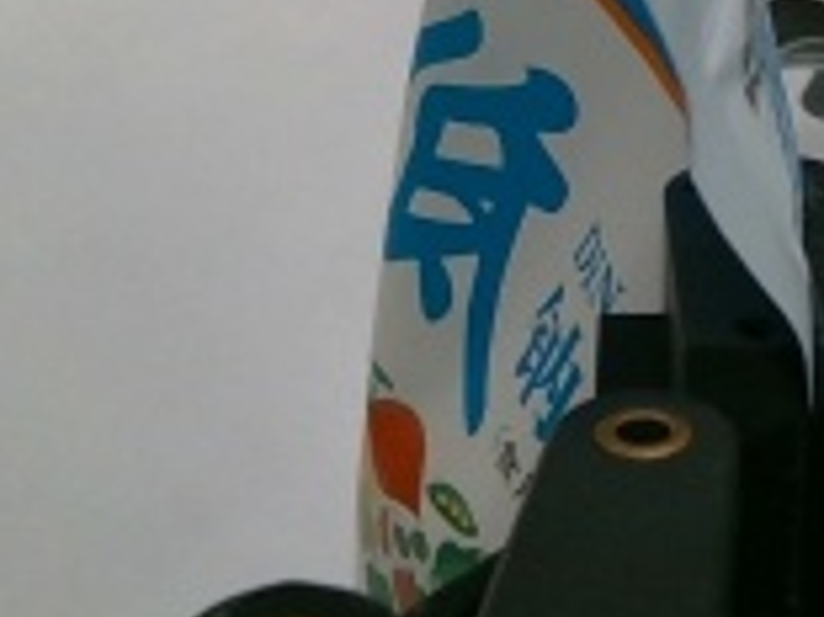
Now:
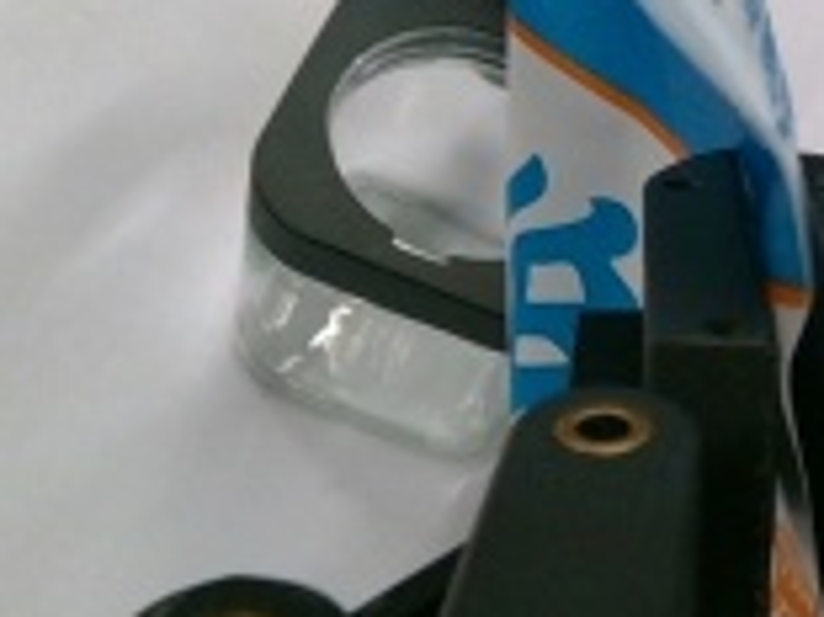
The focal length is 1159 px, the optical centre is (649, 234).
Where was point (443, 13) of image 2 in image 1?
out of view
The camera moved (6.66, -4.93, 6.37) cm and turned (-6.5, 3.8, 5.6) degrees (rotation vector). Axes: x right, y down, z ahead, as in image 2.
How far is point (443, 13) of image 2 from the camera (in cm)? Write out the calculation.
Same point in image 1: out of view, so can't triangulate
Depth: about 25.2 cm
